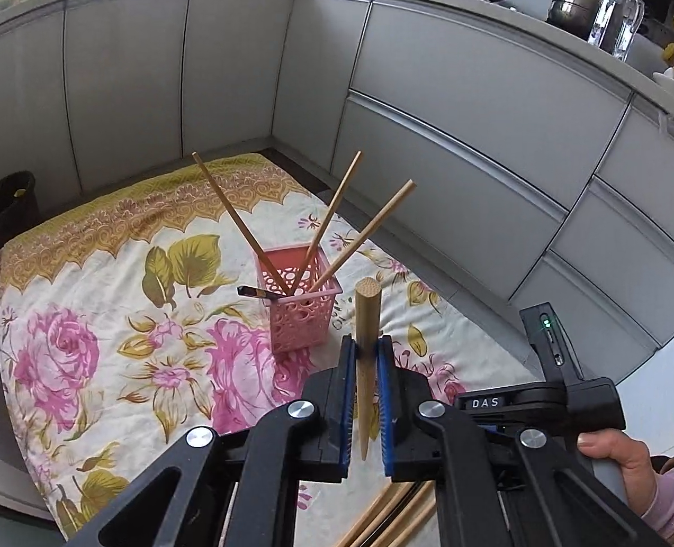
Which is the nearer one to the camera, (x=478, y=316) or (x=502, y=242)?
(x=502, y=242)

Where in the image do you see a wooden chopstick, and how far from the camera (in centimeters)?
[368,307], 11.4 centimeters

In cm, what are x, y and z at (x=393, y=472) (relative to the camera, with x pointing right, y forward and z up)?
(1.3, 6.8, -4.9)

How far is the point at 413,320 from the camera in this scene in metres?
0.434

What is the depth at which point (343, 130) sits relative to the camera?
0.993m

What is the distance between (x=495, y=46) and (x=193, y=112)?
3.162 feet

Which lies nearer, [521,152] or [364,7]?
[521,152]

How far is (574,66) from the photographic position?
43.5cm

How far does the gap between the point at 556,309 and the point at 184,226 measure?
0.859 metres

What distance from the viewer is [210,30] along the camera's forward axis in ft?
2.566

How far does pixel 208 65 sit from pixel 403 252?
92.1 centimetres

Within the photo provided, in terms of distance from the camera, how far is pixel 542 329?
213 millimetres

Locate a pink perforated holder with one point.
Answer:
(298,312)

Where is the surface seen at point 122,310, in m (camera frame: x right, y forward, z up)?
(-0.281, 0.357, -0.049)

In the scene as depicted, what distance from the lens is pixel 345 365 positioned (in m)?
0.100

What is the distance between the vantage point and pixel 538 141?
0.579 meters

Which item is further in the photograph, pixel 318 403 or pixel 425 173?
pixel 425 173

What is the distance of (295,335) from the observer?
355 millimetres

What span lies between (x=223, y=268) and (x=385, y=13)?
0.801 meters
